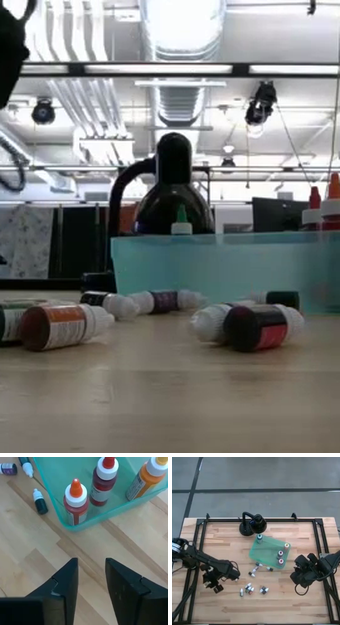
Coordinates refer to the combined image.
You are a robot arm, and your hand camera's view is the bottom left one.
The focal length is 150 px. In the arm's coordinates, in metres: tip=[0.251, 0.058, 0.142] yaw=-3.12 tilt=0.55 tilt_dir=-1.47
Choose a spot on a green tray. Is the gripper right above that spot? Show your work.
Green tray: at (118, 508)
Where the gripper would land: (90, 568)
Error right in the picture ~ 0.044 m
Error up in the picture ~ 0.094 m
Picture right, in the arm's axes = (cos(yaw), sin(yaw)) = (cos(-3.12), sin(-3.12)) = (-1.000, -0.022)
Picture up, in the arm's axes = (-sin(yaw), cos(yaw)) = (0.022, -1.000)
Move = error right * picture right + error up * picture up = 0.044 * (-1.000, -0.022) + 0.094 * (0.022, -1.000) = (-0.042, -0.095) m
Goal = tip + move = (0.251, 0.058) + (-0.042, -0.095) = (0.209, -0.037) m
Length of the move = sqrt((-0.042)**2 + (-0.095)**2) = 0.104 m
Lined up (within 0.02 m)? 0.104 >= 0.02, so no
